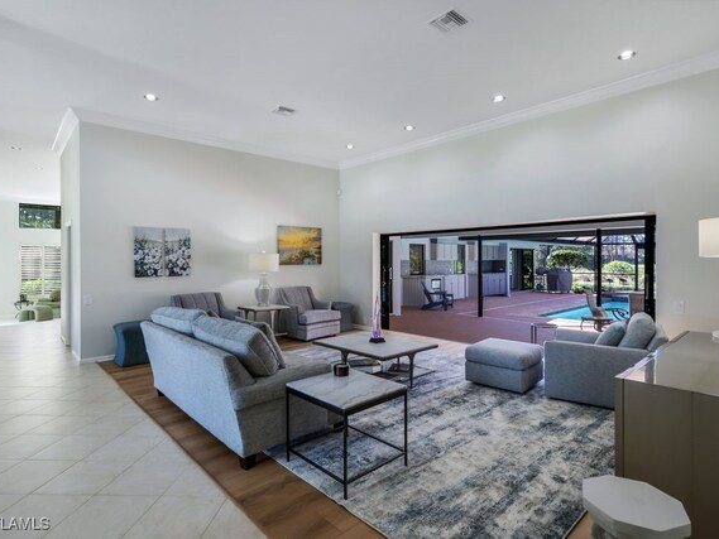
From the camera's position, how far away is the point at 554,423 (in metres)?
3.32

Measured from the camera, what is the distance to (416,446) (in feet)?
9.61

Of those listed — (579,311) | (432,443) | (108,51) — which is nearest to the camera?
(432,443)

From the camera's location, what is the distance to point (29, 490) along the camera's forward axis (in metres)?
2.45

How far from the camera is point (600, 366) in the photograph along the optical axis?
3597mm

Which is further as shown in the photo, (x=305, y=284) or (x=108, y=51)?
(x=305, y=284)

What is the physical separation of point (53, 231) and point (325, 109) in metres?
11.4

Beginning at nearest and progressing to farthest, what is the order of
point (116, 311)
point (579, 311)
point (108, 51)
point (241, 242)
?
point (108, 51)
point (116, 311)
point (241, 242)
point (579, 311)

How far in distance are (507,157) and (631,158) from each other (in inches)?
62.2

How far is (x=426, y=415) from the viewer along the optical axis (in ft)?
11.5

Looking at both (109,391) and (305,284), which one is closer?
(109,391)

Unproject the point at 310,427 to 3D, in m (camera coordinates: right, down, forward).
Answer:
(-0.38, 1.22, 3.02)

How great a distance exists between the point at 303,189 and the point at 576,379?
5.90 metres

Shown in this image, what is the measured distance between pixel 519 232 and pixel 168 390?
6.04 m

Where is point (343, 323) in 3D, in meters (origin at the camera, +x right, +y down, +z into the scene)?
(-0.32, 1.07, 7.68)

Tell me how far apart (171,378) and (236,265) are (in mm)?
3527

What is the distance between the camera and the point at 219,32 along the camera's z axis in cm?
354

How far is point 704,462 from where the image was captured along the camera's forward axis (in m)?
1.67

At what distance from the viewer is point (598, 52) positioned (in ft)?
12.6

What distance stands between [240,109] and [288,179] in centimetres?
232

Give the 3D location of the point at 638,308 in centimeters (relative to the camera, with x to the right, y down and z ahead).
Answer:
(390, 55, 535)

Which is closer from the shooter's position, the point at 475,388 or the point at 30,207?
the point at 475,388

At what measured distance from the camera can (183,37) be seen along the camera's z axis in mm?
3623
